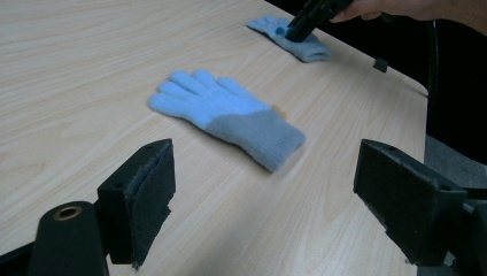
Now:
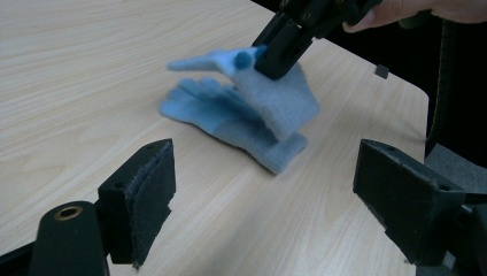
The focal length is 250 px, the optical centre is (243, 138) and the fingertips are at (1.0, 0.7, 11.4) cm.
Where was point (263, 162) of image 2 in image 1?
[259, 159]
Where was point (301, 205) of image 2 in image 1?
[298, 204]
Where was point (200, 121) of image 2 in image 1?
[192, 116]
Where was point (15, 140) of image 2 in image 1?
out of view
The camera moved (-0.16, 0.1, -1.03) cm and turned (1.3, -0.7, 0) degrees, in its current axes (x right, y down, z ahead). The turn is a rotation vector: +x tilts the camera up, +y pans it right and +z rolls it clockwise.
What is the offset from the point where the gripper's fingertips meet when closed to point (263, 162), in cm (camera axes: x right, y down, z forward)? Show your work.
In image 1: (259, 159)
Lens distortion: small
Corrected for the turn = (259, 159) rotated by (-1.3, 0.7, 0) degrees = (262, 165)
Parallax in y = 165 - 162 = 3 px, too small to triangulate
Estimated depth: about 19.9 cm
Right of the camera = (x - centre x) * depth / focal length = (263 - 243) * 19.9 / 250 = 1.6 cm
Down from the camera = (y - centre y) * depth / focal length = (162 - 138) * 19.9 / 250 = 1.9 cm
Offset = (right, down, depth) - fingertips = (1.6, 1.9, 19.9) - (1.0, 0.7, 11.4) = (0.6, 1.2, 8.5) cm
Between the fingers? no
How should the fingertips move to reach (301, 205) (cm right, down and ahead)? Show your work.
In image 1: (298, 204)
Lens distortion: small
Corrected for the turn = (298, 204) rotated by (-1.3, 0.7, 0) degrees = (302, 210)
Parallax in y = 210 - 205 = 5 px, too small to triangulate
Estimated depth: about 19.4 cm
Right of the camera = (x - centre x) * depth / focal length = (301 - 243) * 19.4 / 250 = 4.5 cm
Down from the camera = (y - centre y) * depth / focal length = (205 - 138) * 19.4 / 250 = 5.2 cm
Offset = (right, down, depth) - fingertips = (4.5, 5.2, 19.4) - (1.0, 0.7, 11.4) = (3.5, 4.5, 8.0) cm
Between the fingers? no
